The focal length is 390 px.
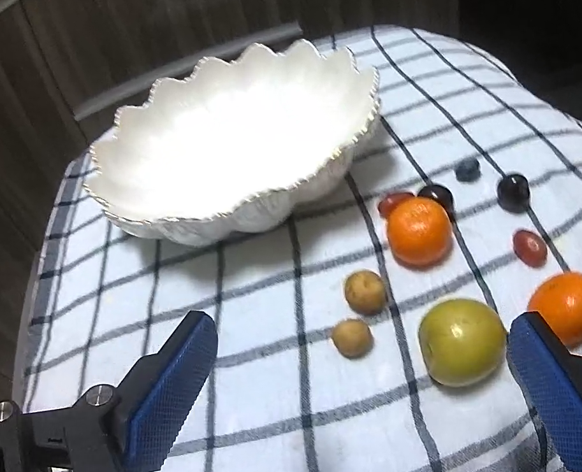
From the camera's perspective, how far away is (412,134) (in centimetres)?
34.9

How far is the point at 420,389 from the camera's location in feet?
0.646

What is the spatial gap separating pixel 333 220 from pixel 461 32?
816mm

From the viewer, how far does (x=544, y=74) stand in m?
0.599

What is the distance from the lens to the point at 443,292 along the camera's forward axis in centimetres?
23.4

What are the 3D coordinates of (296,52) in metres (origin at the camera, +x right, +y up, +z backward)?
(0.001, 0.205, -0.406)

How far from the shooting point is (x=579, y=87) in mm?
521

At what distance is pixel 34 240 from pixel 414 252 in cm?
117.6

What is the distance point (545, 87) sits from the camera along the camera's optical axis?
2.016 ft

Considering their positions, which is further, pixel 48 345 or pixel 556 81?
pixel 556 81

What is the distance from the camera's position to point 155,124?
0.410 metres

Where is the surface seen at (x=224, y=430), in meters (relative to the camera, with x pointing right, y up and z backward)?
(-0.044, -0.116, -0.214)

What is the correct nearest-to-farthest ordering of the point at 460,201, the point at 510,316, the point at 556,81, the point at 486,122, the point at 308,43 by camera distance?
the point at 510,316 → the point at 460,201 → the point at 486,122 → the point at 308,43 → the point at 556,81

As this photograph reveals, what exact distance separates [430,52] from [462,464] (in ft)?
1.531

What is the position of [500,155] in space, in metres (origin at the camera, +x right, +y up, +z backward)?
(0.179, 0.069, -0.297)

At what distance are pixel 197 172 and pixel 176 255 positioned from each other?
10.1 centimetres

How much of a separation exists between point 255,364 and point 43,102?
34.21 inches

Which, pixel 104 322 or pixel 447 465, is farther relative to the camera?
pixel 104 322

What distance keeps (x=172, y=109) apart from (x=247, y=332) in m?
0.286

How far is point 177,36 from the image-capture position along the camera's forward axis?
0.753 metres

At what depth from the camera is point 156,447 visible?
0.246ft

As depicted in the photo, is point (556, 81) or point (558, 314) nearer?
point (558, 314)

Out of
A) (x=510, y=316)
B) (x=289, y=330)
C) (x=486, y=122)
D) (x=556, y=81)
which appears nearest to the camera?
(x=510, y=316)
